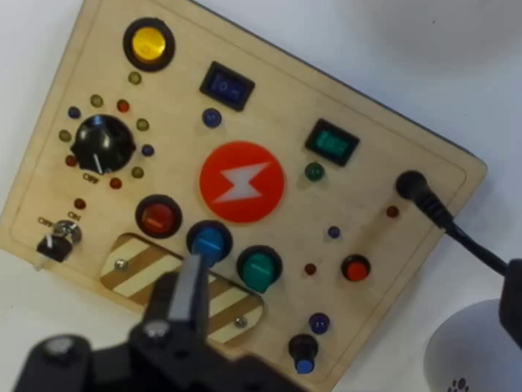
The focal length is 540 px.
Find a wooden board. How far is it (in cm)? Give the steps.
Position in the image: (170, 142)
Endpoints: (46, 97), (401, 292)
Apparent size = sqrt((401 - 46)^2 + (292 - 97)^2) = 405 px
Physical size: about 18.9 cm
Depth = focal length * physical size / apparent size = 540 * 18.9 / 405 = 25.2 cm
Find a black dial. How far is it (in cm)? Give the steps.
Position in the image: (102, 143)
Endpoints: (75, 135), (133, 154)
Apparent size = sqrt((133 - 75)^2 + (154 - 135)^2) = 61 px
Physical size: about 2.6 cm
Depth = focal length * physical size / apparent size = 540 * 2.6 / 61 = 23.0 cm
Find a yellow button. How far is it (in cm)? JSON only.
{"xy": [148, 45], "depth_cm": 23.0}
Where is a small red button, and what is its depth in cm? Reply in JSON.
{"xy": [356, 268], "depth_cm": 25.6}
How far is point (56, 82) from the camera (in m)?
0.240
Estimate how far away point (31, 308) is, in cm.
31.3
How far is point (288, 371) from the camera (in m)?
0.280
